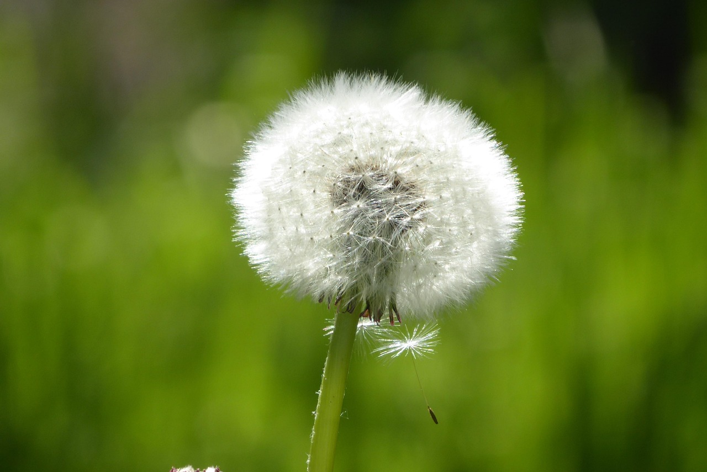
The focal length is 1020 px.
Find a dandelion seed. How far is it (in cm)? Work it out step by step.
Pixel: (375, 199)
Opposite edges: (237, 179), (520, 219)
Apparent size = sqrt((520 - 237)^2 + (219 - 179)^2) = 286 px
Actual size ≈ 4.4 cm
Distance from the camera = focal length * actual size / apparent size = 1020 * 4.4 / 286 = 15.7 cm
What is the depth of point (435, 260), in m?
0.156
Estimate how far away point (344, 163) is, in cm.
15.8
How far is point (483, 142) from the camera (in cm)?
16.5
